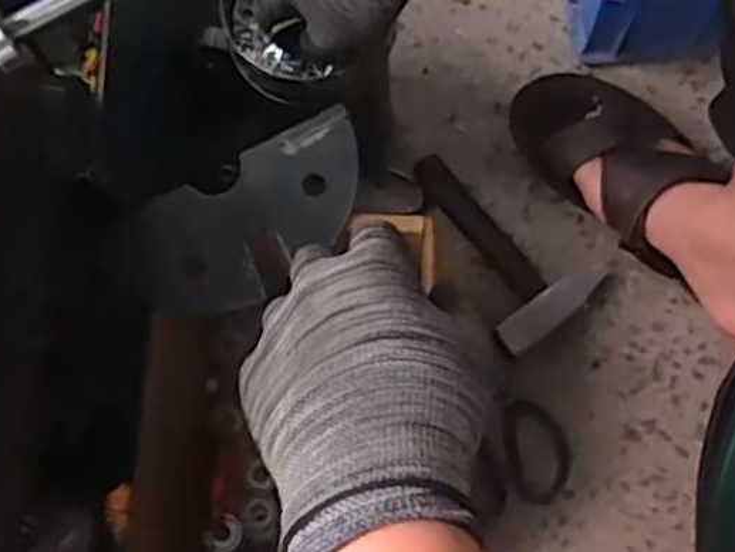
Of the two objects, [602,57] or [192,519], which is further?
[602,57]

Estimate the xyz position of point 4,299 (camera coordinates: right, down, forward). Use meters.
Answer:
(-0.187, 0.012, 0.486)

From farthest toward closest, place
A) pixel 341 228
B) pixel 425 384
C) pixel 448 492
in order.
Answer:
pixel 341 228
pixel 425 384
pixel 448 492

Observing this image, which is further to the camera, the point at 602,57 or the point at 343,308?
the point at 602,57

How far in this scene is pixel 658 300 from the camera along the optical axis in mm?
823

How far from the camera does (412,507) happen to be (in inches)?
11.43

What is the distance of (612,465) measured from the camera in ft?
2.594

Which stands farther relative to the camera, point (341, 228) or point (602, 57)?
point (602, 57)

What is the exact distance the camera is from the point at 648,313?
0.822 meters

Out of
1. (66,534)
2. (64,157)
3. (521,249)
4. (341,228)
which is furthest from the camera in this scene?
(521,249)

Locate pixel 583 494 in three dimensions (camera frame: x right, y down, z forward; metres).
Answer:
(0.184, 0.186, 0.785)

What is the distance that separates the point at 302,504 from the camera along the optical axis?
0.306m

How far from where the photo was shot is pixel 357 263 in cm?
37.0

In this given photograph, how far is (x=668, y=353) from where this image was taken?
2.664ft

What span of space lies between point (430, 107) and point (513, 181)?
10.9 cm

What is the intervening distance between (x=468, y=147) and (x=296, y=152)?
10.27 inches

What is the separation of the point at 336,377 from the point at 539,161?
1.785 feet

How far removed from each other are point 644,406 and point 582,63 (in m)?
0.324

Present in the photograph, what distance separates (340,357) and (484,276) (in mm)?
504

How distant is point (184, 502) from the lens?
757 mm

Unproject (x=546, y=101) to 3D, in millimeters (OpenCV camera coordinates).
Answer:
(161, -156, 827)

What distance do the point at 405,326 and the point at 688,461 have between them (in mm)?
532

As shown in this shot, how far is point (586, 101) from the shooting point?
2.700ft
